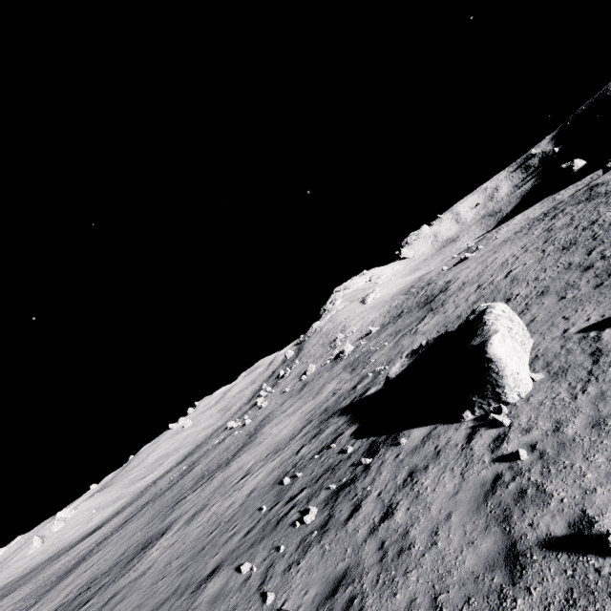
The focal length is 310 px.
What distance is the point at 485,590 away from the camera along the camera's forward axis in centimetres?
485

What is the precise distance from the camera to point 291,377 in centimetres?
6706

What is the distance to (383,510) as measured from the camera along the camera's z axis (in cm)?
829

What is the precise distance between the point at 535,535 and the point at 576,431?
268cm

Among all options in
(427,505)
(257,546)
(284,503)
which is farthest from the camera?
(284,503)

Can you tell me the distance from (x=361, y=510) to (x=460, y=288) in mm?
30387

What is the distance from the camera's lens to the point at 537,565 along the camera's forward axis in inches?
185

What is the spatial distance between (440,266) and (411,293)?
17.5m

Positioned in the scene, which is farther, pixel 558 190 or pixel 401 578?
pixel 558 190

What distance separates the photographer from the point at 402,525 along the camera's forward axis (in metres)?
7.31

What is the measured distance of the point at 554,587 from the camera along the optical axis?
432cm

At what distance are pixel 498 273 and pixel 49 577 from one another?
5529 centimetres

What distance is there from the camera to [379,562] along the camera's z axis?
22.1 feet

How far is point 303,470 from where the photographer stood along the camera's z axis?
49.7 ft

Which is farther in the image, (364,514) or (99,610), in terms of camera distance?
(99,610)

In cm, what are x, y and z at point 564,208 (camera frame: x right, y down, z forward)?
(3033, -1134, 3575)

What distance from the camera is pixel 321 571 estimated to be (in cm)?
768

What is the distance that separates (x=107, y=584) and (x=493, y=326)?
25294mm

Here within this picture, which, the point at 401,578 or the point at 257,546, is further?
the point at 257,546

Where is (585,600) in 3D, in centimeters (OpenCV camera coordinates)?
(365, 385, 398)

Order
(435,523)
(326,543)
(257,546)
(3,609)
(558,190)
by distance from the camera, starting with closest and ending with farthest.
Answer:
(435,523)
(326,543)
(257,546)
(3,609)
(558,190)

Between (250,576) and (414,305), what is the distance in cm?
4376

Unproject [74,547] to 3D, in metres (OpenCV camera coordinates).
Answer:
(-31.81, 33.40, 42.16)
